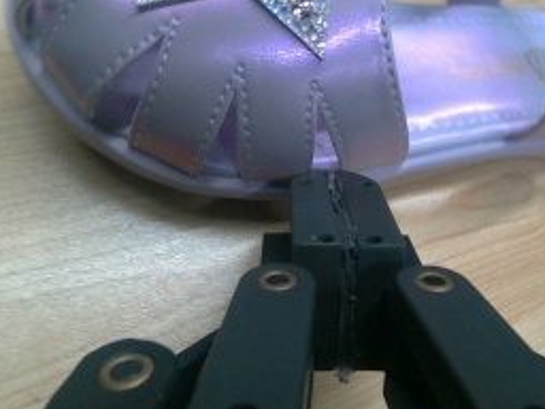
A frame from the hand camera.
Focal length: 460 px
Going straight from the surface at column 9, row 62 to the surface at column 86, row 226 covers 4.6 cm.
Going straight from the surface at column 471, row 280 to the surface at column 328, row 201 covers 5.8 cm.
Going straight from the surface at column 288, row 250 to the surface at column 92, row 201 covers 4.7 cm.
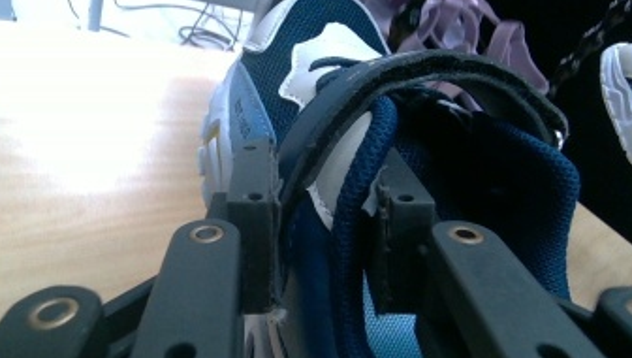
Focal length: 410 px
Going straight from the surface at column 550, row 210 to the surface at column 621, row 53 covers 40.9 cm.
Going straight from the surface at column 476, row 70 to the surface at column 582, row 336 covers 7.0 cm.
Going straight from the surface at column 444, row 213 to the surface at column 521, row 210 covers 3.0 cm.
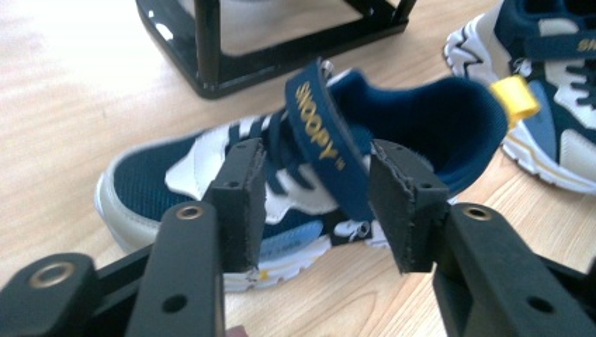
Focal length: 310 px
Going straight from the surface at column 49, row 37 to the surface at column 110, row 44 covers 4.4 cm.
Going straight from the surface at column 387, row 222 to the surface at column 451, row 323 covers 3.4 cm.
Going straight from the surface at column 432, row 202 to the surface at column 322, row 117 covers 6.4 cm.
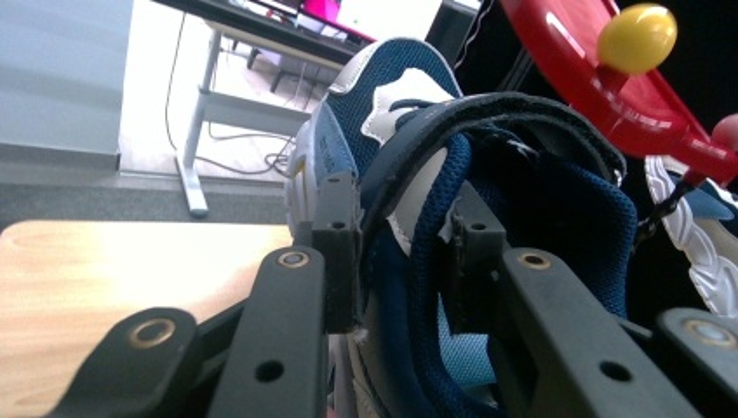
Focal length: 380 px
Going straight from the surface at column 89, row 317 to the surface at column 328, row 56 covers 94.2 cm.
Going straight from the surface at column 639, row 56 to the surface at column 157, row 284 covers 41.8 cm.
Going straight from the surface at column 28, row 63 to the surface at column 228, row 117 covers 68.6 cm.
